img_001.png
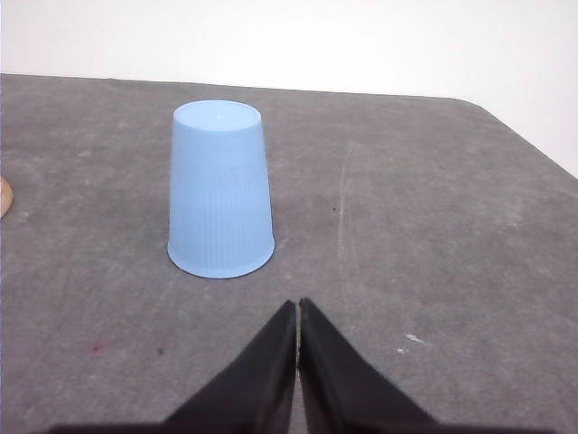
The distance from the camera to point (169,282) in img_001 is 289 millimeters.
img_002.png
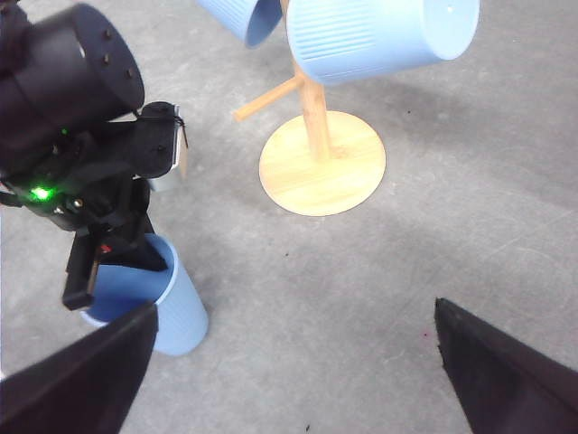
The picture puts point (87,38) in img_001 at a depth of 632 millimeters.
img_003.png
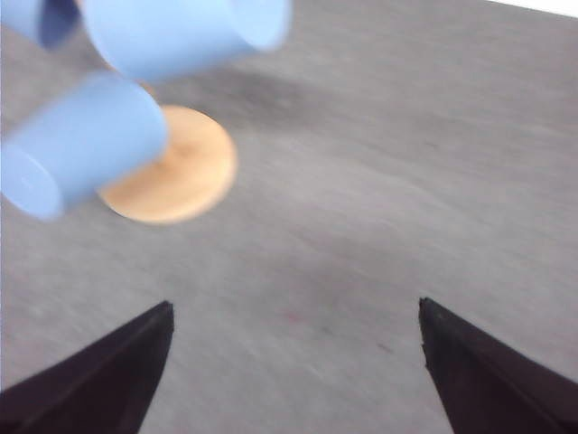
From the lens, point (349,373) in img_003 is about 367 millimeters away.
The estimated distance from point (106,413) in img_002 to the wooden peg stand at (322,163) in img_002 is 408 millimeters.
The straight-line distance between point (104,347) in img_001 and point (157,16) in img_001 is 548 millimeters.
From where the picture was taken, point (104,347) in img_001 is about 240 millimeters away.
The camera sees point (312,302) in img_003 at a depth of 396 millimeters.
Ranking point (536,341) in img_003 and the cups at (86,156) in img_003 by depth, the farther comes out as point (536,341) in img_003.
